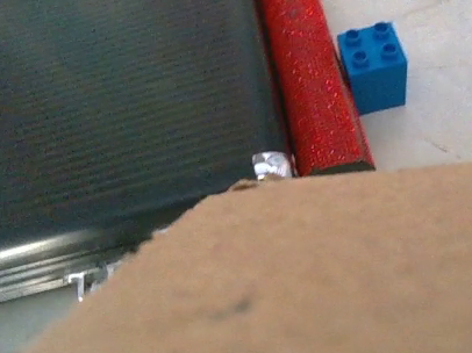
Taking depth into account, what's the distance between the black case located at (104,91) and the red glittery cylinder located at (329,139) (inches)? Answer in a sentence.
The distance from the black case located at (104,91) to the red glittery cylinder located at (329,139) is 4.4 in.
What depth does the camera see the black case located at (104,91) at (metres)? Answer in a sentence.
The depth of the black case located at (104,91) is 0.222 m.
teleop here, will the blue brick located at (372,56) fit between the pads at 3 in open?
yes
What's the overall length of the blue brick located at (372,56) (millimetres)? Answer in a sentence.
From one end to the other, the blue brick located at (372,56) is roughly 47 mm.
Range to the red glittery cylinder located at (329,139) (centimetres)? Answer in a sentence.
The depth of the red glittery cylinder located at (329,139) is 22.2 cm.
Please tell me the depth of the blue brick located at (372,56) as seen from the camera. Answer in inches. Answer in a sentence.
Relative to the camera, the blue brick located at (372,56) sits at a depth of 9.6 in.
